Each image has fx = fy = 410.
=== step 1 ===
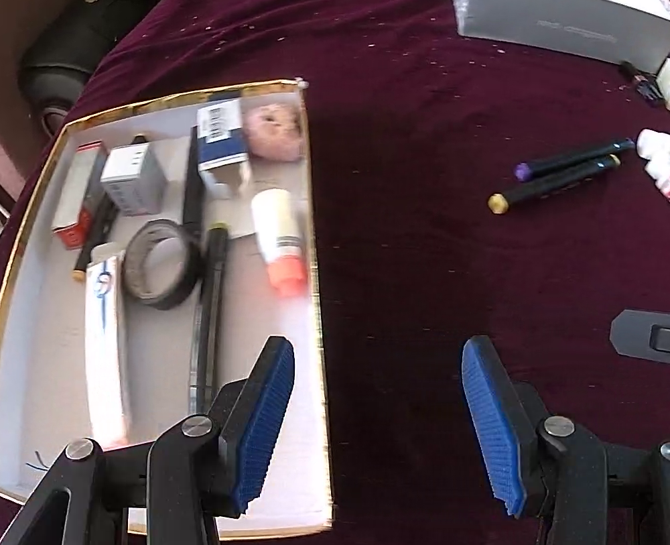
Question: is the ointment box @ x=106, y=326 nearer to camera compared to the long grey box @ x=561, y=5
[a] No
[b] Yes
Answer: b

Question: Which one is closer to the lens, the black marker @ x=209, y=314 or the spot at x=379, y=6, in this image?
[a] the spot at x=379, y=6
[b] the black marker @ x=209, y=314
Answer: b

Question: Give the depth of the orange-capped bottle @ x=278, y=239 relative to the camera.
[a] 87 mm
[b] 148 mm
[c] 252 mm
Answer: c

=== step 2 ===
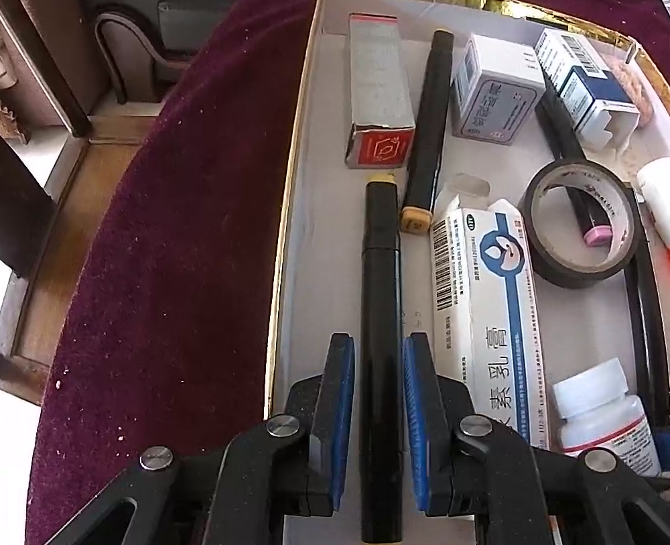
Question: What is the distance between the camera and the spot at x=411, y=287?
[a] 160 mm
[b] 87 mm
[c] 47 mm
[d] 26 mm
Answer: a

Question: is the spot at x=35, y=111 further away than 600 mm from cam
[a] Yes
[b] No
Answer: a

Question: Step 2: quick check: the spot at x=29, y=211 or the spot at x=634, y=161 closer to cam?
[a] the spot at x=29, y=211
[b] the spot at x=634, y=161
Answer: b

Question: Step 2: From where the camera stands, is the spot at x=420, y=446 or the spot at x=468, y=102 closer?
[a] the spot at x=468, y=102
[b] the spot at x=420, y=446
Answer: b

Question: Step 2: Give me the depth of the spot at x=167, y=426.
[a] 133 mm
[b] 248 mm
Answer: a

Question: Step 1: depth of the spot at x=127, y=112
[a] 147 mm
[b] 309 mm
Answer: b

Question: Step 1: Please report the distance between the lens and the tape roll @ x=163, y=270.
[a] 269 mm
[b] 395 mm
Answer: a

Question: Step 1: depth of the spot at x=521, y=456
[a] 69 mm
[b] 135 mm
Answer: a

